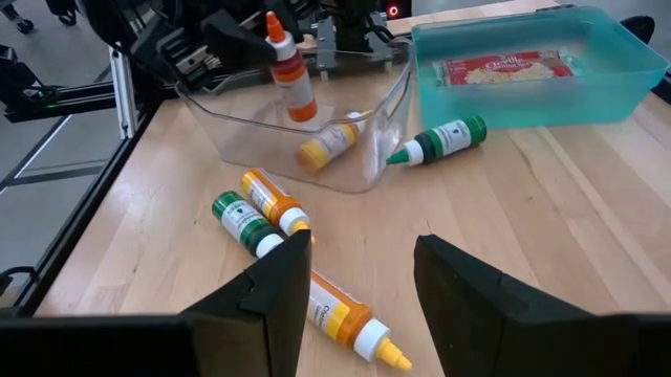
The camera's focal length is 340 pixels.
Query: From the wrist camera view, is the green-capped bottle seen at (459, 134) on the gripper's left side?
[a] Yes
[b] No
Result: b
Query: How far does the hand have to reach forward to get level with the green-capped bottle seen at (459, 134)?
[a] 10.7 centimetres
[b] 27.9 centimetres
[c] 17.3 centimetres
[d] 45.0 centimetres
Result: b
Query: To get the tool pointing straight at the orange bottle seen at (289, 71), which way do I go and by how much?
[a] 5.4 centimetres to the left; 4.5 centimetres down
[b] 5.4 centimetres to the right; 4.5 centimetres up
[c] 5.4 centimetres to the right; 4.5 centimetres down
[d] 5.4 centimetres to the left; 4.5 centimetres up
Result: d
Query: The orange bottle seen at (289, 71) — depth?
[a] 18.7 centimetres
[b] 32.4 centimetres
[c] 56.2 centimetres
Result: b
